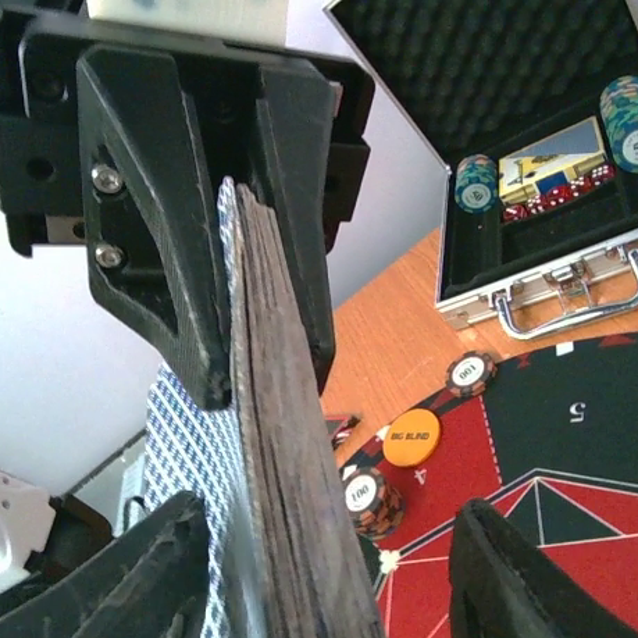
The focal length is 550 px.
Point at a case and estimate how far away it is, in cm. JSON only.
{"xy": [489, 75], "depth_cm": 50.5}
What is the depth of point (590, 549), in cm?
28.5
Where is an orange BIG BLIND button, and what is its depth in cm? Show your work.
Position in the image: (413, 437)
Opposite edges: (397, 466), (425, 410)
Apparent size = sqrt((425 - 397)**2 + (466 - 410)**2) = 63 px
Physical size ~ 4.8 cm
Distance from the camera = focal length * physical size / apparent size = 550 * 4.8 / 63 = 41.9 cm
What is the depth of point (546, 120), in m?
0.508
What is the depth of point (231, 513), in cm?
8.6
